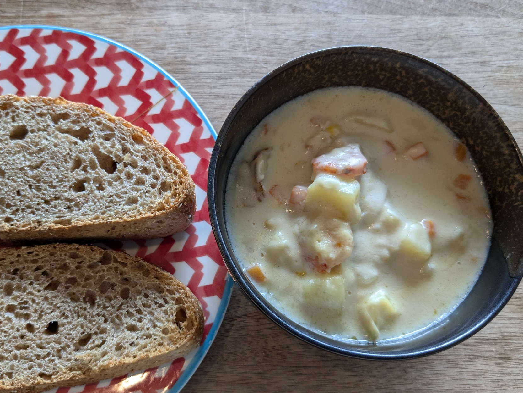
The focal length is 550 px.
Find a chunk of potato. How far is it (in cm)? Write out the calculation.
Location: (334, 197)
Endpoints: (308, 187), (360, 209)
Span in pixels = sqrt((360 - 308)^2 + (209 - 187)^2) = 56 px
Real span: about 2.6 cm
Distance = focal length * real span / span in pixels = 550 * 2.6 / 56 = 25.5 cm
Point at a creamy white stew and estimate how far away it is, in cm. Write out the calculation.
Location: (358, 214)
Endpoints: (242, 147), (475, 279)
Span in pixels = sqrt((475 - 242)^2 + (279 - 147)^2) = 268 px
Real span: about 13.2 cm
Distance = focal length * real span / span in pixels = 550 * 13.2 / 268 = 27.1 cm
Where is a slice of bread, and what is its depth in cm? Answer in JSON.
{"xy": [72, 318], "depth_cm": 30.1}
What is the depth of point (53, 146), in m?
0.310
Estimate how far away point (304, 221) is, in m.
0.267
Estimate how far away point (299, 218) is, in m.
0.269
